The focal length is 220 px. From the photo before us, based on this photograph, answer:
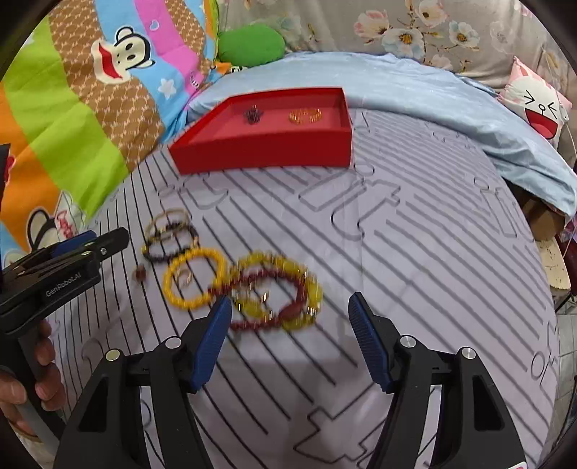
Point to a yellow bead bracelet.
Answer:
(173, 289)

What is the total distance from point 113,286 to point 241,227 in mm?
162

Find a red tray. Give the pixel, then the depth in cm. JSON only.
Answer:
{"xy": [267, 152], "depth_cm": 24.6}

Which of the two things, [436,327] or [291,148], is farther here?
[291,148]

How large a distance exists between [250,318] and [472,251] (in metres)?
0.20

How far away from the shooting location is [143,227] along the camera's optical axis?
0.23 m

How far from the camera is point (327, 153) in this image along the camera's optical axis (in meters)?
0.24

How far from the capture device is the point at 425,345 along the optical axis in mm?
123

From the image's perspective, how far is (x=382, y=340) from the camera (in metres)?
0.08

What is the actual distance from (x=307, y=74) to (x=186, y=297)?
0.64 metres

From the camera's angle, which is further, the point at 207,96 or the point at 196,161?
the point at 207,96

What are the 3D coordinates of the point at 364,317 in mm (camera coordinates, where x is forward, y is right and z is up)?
(93, 33, -33)

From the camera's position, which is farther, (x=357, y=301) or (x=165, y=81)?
(x=165, y=81)

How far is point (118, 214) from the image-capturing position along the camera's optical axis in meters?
0.26

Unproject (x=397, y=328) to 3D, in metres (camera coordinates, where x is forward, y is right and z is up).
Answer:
(0.135, 0.075, -0.059)

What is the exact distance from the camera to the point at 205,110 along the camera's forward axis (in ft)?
1.55

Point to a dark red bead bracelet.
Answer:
[252,327]

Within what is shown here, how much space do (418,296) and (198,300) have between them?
0.17 m

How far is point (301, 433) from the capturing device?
101mm

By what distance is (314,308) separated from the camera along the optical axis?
0.15 m
